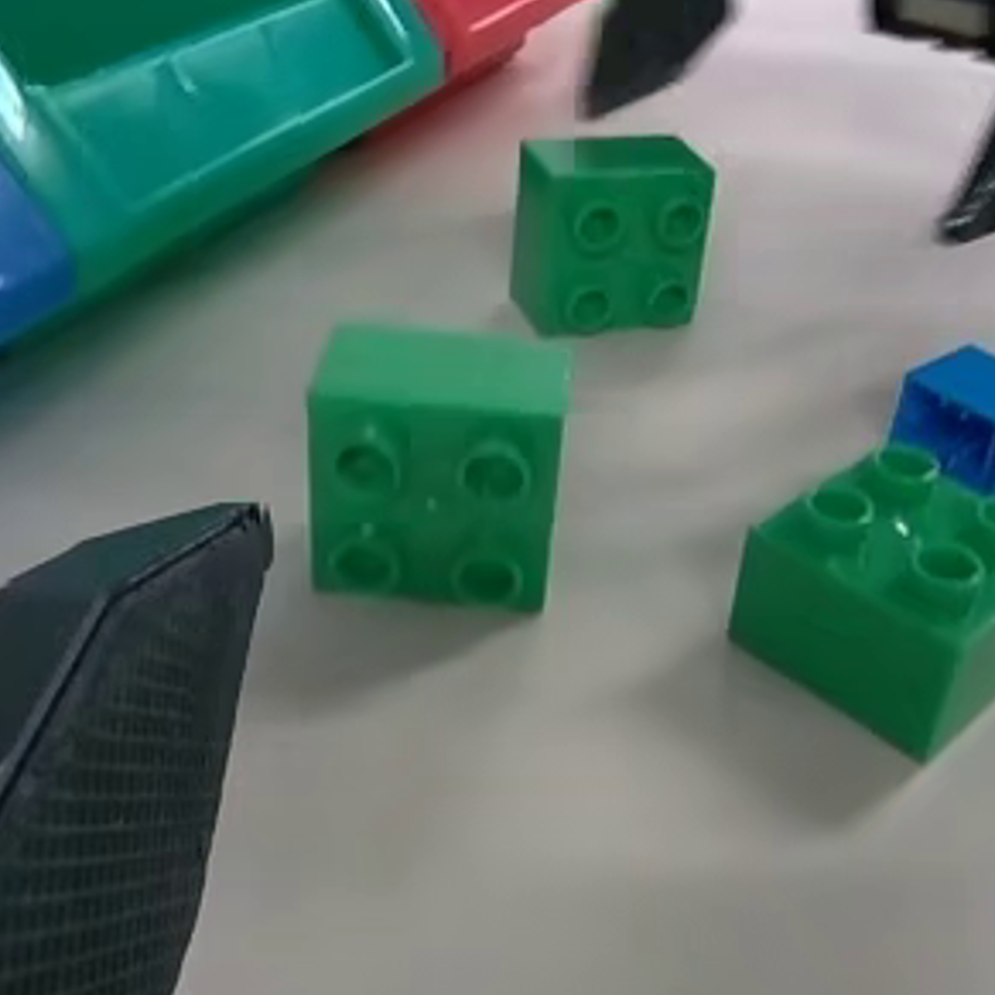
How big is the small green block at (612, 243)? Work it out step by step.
Real size ~ 3.5 cm
Edge pixels: (612, 141), (612, 329)
Apparent size = 329 - 141 = 188 px
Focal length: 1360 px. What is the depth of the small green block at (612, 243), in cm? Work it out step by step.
Depth = focal length * real size / apparent size = 1360 * 3.5 / 188 = 25.3 cm
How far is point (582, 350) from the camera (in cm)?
25.0
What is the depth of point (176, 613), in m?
0.083
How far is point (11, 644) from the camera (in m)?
0.073
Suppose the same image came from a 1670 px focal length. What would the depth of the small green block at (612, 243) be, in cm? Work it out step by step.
Depth = focal length * real size / apparent size = 1670 * 3.5 / 188 = 31.1 cm
